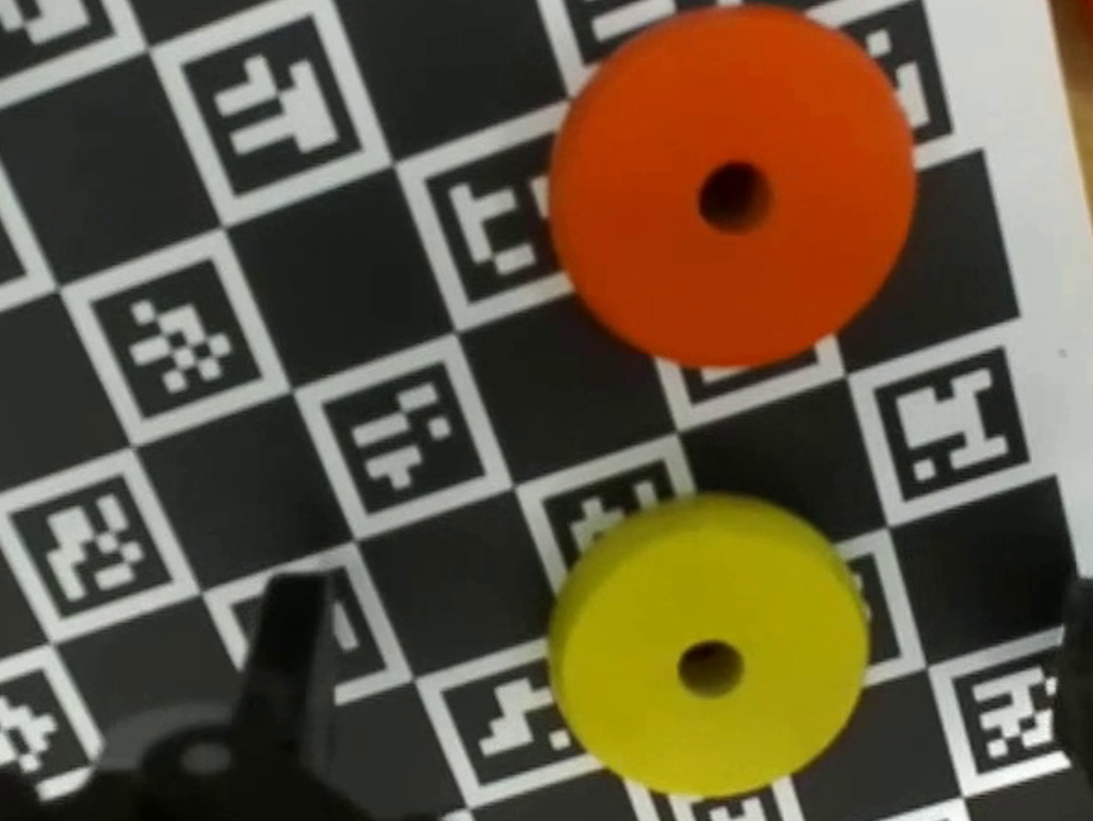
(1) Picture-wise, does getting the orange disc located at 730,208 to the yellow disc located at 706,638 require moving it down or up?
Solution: down
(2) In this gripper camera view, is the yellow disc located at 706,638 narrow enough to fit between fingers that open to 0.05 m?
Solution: yes
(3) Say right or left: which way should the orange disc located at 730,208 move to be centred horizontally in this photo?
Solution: left
